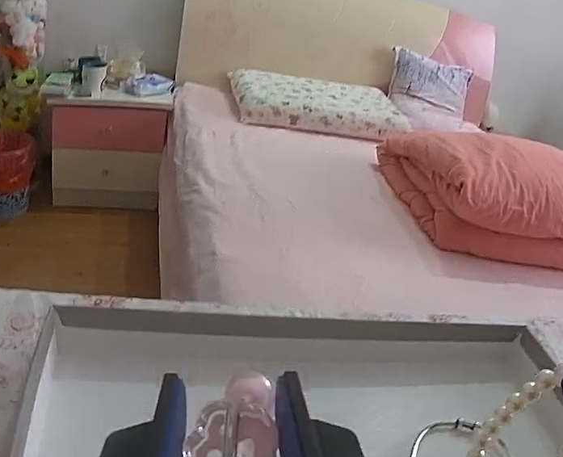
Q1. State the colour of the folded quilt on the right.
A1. coral pink

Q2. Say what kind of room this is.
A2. a bedroom

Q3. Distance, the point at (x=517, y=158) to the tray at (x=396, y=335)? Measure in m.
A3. 1.11 m

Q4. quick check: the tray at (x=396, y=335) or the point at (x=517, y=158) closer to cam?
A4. The tray at (x=396, y=335)

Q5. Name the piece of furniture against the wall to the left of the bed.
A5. a nightstand with drawers

